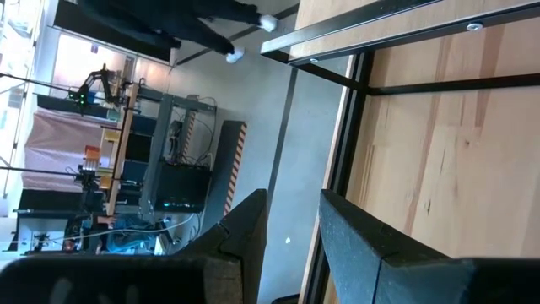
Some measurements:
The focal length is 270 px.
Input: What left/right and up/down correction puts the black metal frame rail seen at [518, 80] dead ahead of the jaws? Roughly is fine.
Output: right: 209 mm / up: 35 mm
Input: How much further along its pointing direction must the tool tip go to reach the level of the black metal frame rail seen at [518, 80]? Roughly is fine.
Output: 153 mm
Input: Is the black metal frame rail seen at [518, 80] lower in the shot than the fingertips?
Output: no
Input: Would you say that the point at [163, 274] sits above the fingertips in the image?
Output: no
